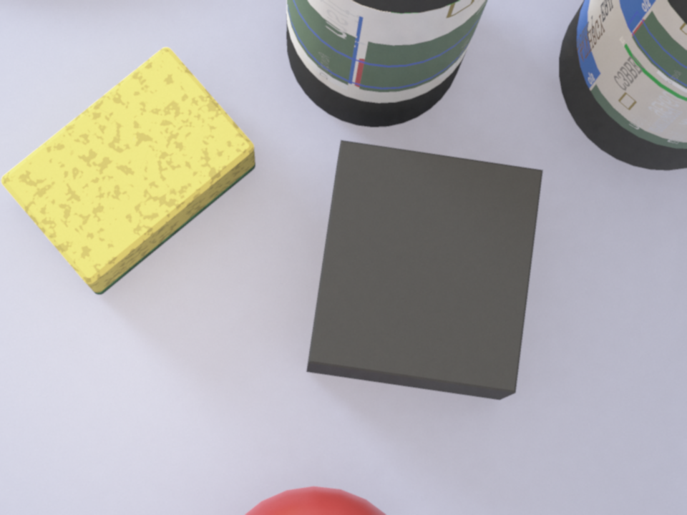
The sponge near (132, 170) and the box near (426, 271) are twelve centimetres apart.
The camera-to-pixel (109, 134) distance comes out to fifty-nine centimetres.
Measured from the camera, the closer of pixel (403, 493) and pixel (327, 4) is pixel (327, 4).
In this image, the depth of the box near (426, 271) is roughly fifty-seven centimetres.
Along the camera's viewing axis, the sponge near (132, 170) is fifty-nine centimetres out.
